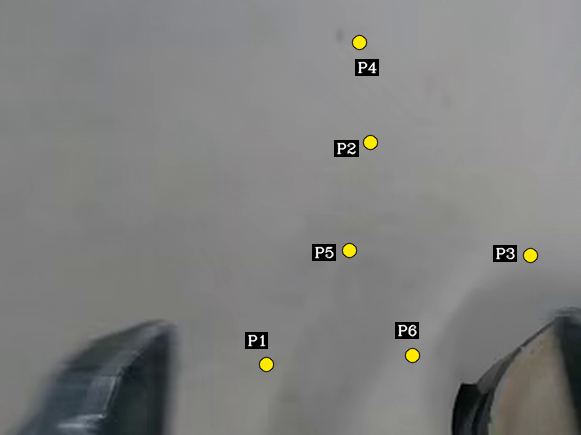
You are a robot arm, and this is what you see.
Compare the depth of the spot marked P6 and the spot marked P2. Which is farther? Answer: spot marked P2
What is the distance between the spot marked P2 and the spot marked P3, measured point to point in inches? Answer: 1.7
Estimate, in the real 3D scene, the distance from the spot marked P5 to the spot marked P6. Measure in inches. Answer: 1.0
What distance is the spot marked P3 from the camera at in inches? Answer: 6.1
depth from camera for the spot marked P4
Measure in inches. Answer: 7.0
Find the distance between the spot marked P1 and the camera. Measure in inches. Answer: 5.5
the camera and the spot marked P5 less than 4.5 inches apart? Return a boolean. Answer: false
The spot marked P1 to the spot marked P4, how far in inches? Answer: 3.2
